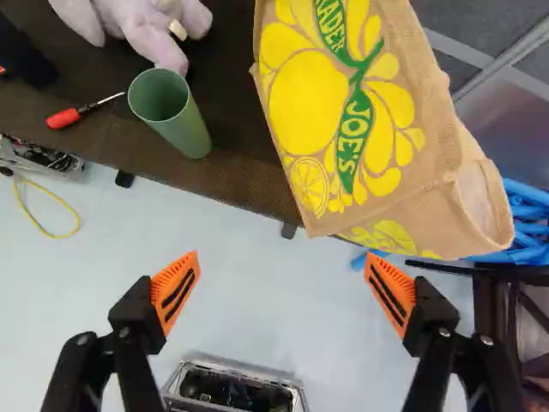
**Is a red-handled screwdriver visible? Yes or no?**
Yes

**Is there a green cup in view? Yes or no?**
Yes

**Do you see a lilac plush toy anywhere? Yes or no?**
Yes

